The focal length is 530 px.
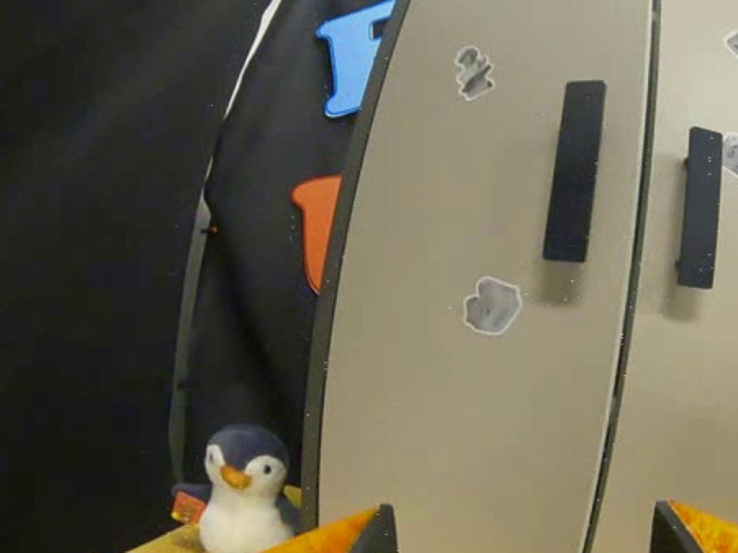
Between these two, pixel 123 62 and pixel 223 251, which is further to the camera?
pixel 223 251

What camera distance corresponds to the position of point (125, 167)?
0.818 m

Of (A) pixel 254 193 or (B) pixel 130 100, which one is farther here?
(A) pixel 254 193

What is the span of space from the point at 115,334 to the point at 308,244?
1.291 ft

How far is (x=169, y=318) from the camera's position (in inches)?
37.90

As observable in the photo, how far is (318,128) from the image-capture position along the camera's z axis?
92.6cm

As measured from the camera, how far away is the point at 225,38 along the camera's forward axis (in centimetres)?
96.3

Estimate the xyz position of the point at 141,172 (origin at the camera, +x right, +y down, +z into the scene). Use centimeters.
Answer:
(-41.6, -20.0, 85.5)

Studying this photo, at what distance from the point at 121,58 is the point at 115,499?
0.852m

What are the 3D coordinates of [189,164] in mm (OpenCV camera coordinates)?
(-361, -237, 959)

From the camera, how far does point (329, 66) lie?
0.935 m

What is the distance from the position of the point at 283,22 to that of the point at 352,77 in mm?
260

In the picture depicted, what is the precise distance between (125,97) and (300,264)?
464 millimetres

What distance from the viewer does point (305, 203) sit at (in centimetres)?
92.0

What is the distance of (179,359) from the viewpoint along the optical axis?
1035mm

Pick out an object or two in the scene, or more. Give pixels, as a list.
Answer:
- dark vertical handle (575, 170)
- toy penguin (246, 496)

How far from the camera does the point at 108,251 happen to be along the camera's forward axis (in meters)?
0.812
